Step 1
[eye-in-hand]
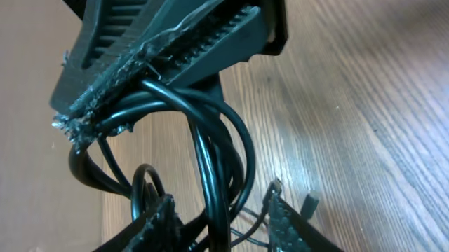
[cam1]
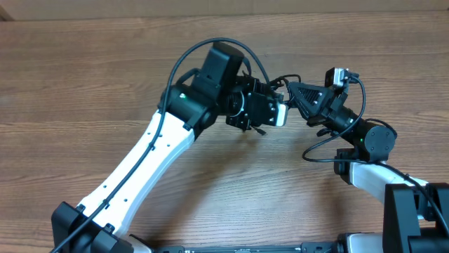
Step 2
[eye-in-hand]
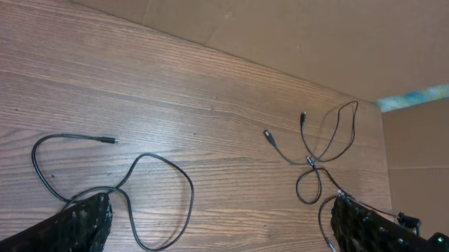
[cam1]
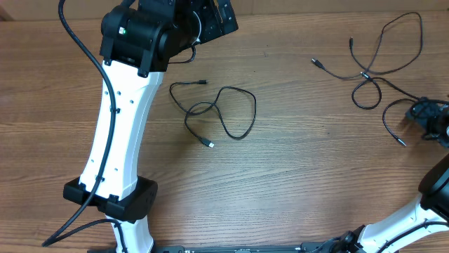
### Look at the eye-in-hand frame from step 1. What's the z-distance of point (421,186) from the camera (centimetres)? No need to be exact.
about 25 cm

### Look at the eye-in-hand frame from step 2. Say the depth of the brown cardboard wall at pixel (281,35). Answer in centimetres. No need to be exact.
about 51 cm

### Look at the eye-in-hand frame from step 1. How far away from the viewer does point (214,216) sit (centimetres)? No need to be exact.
about 9 cm

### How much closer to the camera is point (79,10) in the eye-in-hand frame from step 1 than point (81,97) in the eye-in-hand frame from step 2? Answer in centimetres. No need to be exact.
27 cm

